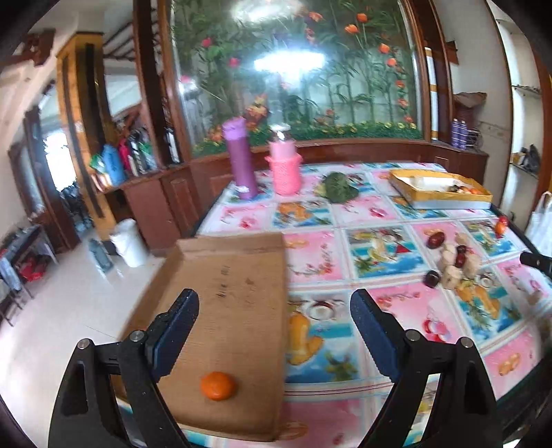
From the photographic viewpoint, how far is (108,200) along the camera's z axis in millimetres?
1549

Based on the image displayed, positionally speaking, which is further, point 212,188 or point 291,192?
point 212,188

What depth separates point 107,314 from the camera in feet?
3.896

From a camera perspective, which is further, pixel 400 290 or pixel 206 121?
pixel 206 121

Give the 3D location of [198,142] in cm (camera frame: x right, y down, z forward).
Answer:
(-56.9, -67.1, 141.2)

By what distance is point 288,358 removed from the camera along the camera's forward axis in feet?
0.673

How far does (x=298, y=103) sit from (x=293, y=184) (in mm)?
1018

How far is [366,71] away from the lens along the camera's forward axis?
104.8cm

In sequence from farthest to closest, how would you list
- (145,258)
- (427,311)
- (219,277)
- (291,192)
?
(145,258) > (291,192) > (219,277) > (427,311)

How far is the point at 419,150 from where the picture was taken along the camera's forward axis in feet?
3.972

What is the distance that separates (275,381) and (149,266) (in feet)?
6.089

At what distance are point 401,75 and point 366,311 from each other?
1724mm

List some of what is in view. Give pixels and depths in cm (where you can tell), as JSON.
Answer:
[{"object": "green vegetable", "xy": [340, 186], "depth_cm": 49.6}, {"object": "yellow box", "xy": [438, 190]}, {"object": "shallow cardboard tray", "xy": [242, 276], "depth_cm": 32.7}, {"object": "orange mandarin", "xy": [218, 385], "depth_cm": 16.0}, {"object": "purple flask", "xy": [238, 159], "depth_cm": 53.0}, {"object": "pink flask", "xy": [285, 169], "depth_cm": 52.9}]

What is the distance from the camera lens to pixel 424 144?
117.5 cm

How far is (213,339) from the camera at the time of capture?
0.233 m

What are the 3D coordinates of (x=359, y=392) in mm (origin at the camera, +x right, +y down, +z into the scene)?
(84, 161, 155)

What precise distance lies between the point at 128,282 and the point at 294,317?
1.835 m

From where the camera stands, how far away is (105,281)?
4.994 ft
